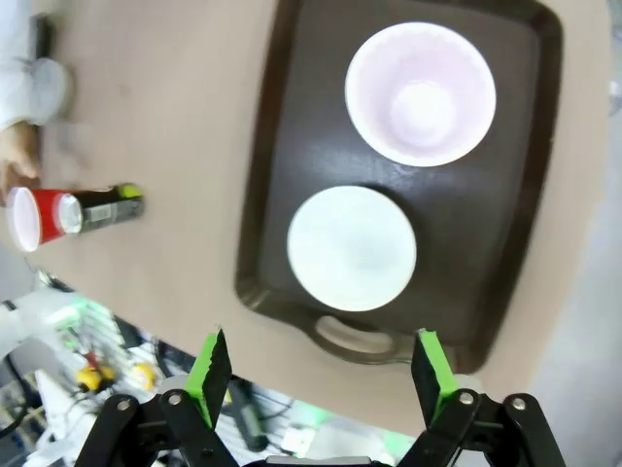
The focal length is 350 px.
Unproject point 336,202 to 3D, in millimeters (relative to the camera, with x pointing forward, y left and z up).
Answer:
(303, -18, 33)

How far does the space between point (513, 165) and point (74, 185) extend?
2.035ft

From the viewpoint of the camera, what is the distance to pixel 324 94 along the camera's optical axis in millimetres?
337

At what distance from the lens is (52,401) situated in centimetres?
88.2

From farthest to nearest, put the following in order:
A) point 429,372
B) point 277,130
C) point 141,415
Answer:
point 277,130
point 429,372
point 141,415

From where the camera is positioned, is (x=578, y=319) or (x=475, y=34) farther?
(x=578, y=319)

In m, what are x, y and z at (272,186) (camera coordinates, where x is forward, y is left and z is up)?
(0.376, 0.047, 0.060)

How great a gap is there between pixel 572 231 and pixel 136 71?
1.843ft

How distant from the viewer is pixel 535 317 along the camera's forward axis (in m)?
0.318

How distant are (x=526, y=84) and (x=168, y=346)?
74.9 cm

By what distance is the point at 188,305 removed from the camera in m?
0.457

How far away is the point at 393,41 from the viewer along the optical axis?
21.4cm

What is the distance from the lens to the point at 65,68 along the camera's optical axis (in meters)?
0.441

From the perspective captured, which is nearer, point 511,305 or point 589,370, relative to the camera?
point 511,305

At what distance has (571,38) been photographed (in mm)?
247

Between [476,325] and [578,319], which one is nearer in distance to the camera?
[476,325]

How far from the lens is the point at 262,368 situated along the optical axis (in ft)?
1.447

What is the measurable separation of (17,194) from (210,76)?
339mm

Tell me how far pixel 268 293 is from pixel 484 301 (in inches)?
9.49

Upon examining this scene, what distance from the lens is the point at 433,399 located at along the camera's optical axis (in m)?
0.111

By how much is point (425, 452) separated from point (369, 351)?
0.964ft

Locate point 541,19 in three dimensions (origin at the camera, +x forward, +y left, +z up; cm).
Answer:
(24.6, -22.2, 21.8)

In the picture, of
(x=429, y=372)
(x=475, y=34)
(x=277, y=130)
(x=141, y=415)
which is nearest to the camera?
(x=141, y=415)
